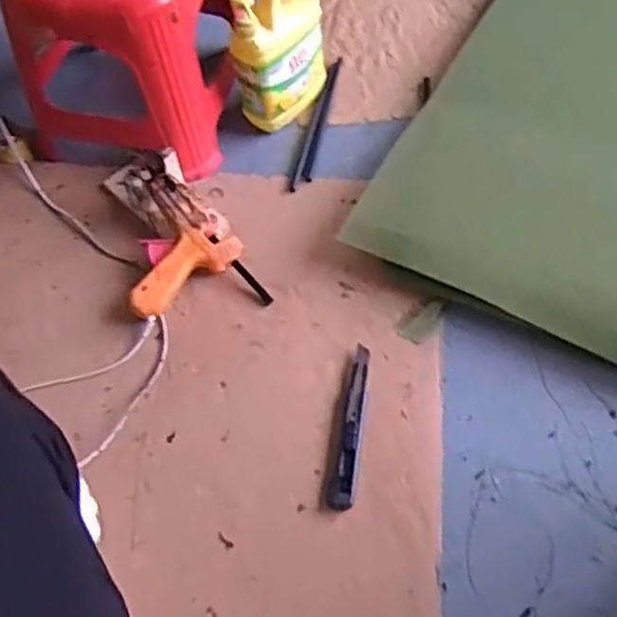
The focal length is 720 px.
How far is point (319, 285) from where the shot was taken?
954mm

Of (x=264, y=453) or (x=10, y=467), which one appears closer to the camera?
(x=10, y=467)

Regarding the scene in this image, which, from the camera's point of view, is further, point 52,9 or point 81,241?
point 81,241

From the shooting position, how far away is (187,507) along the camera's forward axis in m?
0.835

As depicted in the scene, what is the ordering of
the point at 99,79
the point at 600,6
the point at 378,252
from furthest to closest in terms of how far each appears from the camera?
the point at 600,6, the point at 99,79, the point at 378,252

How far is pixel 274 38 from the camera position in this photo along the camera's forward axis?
98.0 centimetres

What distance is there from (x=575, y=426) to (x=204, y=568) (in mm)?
444

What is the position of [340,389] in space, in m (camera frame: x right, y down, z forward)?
(0.040, 0.095, 0.884)

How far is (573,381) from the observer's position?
874 millimetres

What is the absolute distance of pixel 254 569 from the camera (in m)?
0.805

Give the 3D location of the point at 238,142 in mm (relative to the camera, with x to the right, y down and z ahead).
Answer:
(-110, -261, 1108)

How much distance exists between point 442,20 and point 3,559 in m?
1.099

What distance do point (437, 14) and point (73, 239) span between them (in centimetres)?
74.3

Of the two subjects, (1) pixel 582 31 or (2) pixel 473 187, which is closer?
(2) pixel 473 187

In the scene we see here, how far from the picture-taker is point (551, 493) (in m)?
0.814

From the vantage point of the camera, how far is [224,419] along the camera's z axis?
0.879 meters

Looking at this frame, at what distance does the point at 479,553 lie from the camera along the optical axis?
78.3 centimetres

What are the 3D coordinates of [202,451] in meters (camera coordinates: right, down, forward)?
(-0.121, 0.162, 0.861)

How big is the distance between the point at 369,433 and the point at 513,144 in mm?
449

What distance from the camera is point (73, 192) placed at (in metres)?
1.073

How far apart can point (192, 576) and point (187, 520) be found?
2.27 inches

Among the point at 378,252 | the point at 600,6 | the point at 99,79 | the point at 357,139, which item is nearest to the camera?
the point at 378,252

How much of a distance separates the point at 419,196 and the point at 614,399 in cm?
35.2
